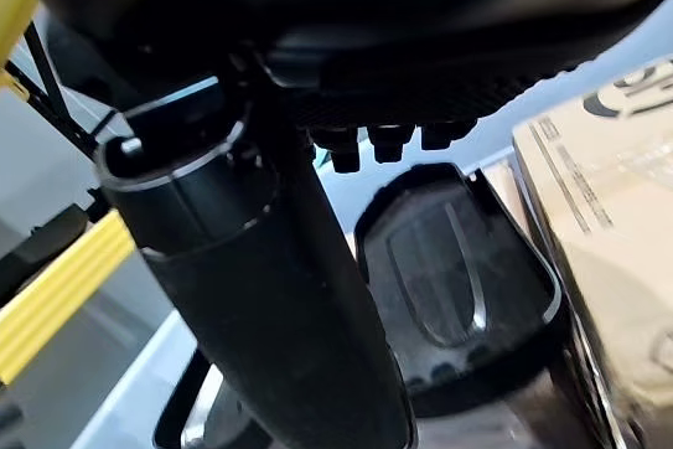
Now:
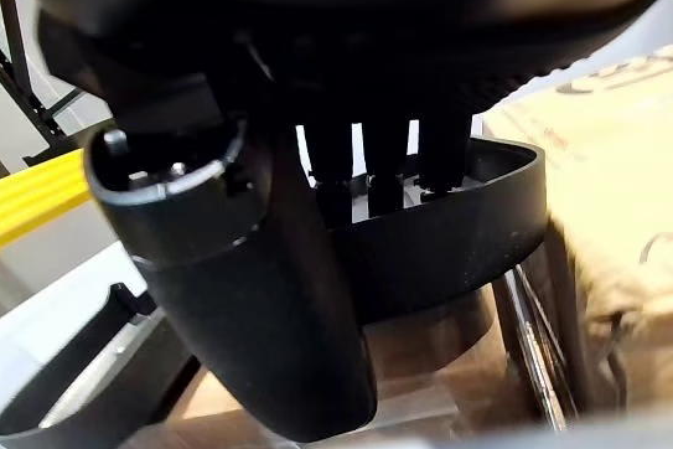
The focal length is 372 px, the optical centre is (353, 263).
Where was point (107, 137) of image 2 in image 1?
on the gripper
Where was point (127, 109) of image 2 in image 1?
on the gripper
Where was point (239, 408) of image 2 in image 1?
out of view
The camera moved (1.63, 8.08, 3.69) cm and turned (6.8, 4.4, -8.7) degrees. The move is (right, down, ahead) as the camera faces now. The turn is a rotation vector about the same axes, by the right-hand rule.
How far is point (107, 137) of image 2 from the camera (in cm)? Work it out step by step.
Same point in image 1: it moves with the camera, so can't triangulate
Estimated depth ≈ 6.5 cm
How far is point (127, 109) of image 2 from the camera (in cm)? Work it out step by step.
Same point in image 1: it moves with the camera, so can't triangulate
Estimated depth ≈ 5.8 cm
